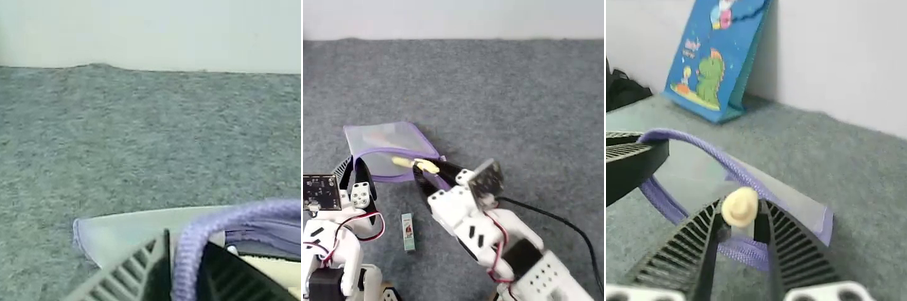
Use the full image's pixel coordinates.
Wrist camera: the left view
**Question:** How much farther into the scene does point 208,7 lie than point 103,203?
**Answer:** 10.8 centimetres

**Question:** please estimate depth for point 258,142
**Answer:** 40.8 centimetres

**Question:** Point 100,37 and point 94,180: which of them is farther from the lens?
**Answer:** point 100,37

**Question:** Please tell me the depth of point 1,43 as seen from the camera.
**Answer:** 51.3 centimetres

